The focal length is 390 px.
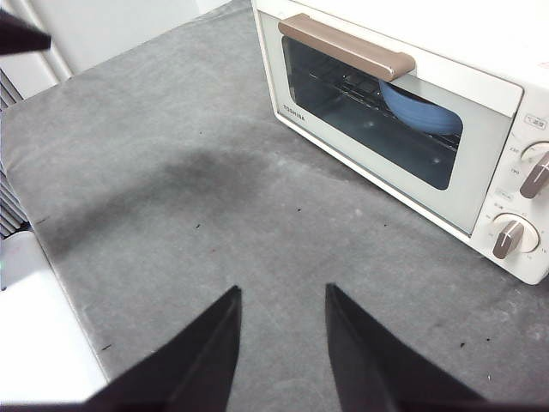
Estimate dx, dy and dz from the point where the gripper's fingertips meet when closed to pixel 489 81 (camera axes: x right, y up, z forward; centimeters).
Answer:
(13.5, 11.0, 13.0)

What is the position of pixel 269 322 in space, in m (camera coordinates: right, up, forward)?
(-0.011, -0.114, 0.375)

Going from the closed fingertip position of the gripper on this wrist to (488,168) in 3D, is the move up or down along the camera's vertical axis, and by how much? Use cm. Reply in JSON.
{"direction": "up", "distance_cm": 5.7}

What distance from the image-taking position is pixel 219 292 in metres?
0.40

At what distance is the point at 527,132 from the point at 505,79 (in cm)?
3.8

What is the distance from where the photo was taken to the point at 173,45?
766 mm

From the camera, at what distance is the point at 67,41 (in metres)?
1.17

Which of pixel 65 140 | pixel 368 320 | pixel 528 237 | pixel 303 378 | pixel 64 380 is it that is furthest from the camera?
pixel 65 140

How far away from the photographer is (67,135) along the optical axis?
24.46 inches

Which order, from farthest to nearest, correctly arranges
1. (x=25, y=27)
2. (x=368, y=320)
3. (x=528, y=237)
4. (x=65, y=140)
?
(x=65, y=140), (x=528, y=237), (x=25, y=27), (x=368, y=320)

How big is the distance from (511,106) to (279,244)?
0.26 m

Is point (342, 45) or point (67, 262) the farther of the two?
point (67, 262)

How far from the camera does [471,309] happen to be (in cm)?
35.5

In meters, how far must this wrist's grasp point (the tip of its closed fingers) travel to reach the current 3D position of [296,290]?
0.28

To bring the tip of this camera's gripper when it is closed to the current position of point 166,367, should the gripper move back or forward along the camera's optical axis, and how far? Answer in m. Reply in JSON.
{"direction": "back", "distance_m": 0.047}

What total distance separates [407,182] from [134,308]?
1.021 feet

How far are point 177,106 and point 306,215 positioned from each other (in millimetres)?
318

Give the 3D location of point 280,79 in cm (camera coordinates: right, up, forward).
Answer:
(-0.2, 15.5, 47.8)

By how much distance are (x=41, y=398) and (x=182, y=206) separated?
241 mm

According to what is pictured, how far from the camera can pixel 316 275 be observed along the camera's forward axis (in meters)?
0.40

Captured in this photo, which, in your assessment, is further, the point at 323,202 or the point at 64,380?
the point at 323,202

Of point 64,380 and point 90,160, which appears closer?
point 64,380

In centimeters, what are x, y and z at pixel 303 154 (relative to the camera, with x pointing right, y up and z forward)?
(2.9, 6.8, 51.8)

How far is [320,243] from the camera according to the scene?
0.42 m

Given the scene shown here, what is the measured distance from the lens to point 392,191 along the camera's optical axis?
0.42m

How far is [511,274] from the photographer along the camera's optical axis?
0.37 meters

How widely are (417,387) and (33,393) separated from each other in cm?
41.5
